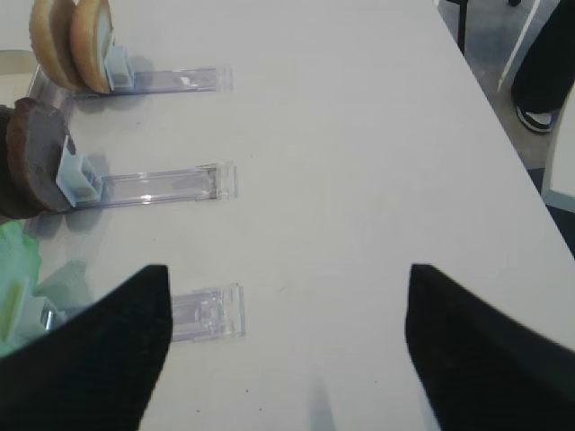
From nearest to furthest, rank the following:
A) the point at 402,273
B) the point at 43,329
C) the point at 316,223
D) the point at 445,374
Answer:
the point at 445,374
the point at 43,329
the point at 402,273
the point at 316,223

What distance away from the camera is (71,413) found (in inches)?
2.74

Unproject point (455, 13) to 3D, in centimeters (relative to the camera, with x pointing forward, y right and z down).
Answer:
(177.1, 66.4, -75.4)

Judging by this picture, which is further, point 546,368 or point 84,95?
point 84,95

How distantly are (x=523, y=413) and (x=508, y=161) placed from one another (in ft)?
1.322

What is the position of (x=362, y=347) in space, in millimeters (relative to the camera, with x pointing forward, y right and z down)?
(315, 52, 104)

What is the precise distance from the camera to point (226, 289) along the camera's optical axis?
340 millimetres

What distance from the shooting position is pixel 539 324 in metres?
0.328

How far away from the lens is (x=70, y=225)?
374 mm

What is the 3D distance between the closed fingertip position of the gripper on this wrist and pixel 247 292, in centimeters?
22.4

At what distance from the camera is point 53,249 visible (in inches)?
14.21

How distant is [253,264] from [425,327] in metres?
0.255

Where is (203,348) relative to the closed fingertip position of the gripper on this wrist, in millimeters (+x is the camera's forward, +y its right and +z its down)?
(191, -61, 79)

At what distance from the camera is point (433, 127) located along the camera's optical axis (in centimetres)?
44.8

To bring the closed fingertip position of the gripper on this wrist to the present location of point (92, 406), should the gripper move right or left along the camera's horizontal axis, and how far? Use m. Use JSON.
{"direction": "left", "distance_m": 0.034}

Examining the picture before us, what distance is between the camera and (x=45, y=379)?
0.216 ft

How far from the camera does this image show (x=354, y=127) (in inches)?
17.65

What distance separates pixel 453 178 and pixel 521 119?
4.549ft

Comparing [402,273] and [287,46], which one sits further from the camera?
[287,46]

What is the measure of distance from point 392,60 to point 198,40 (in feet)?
0.763

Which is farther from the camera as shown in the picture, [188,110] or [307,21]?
[307,21]

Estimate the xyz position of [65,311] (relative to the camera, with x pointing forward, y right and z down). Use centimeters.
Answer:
(32.9, -16.7, 8.1)

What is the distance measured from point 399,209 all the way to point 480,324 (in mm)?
309

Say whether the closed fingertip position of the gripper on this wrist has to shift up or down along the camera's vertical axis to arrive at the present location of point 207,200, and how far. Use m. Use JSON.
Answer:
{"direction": "up", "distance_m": 0.026}

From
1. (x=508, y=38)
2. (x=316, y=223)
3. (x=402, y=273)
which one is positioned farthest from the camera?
(x=508, y=38)

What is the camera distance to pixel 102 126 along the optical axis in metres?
0.445
